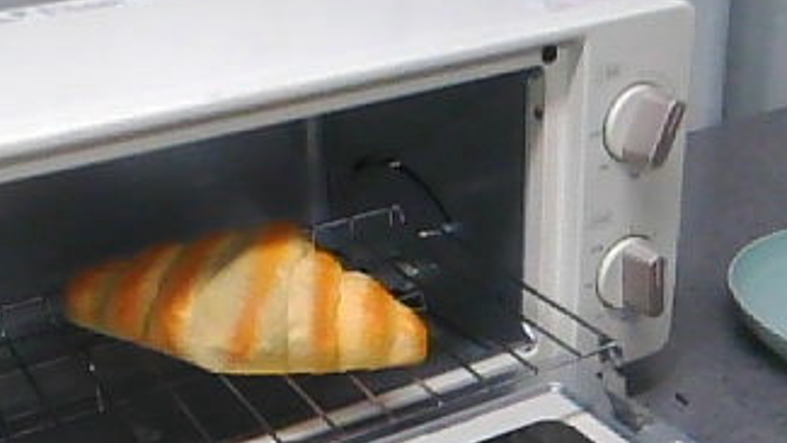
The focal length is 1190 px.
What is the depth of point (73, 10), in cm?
57.0
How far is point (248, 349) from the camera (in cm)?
46.9
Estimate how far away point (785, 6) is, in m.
0.98
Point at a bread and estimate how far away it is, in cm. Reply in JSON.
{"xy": [231, 301], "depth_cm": 47.2}
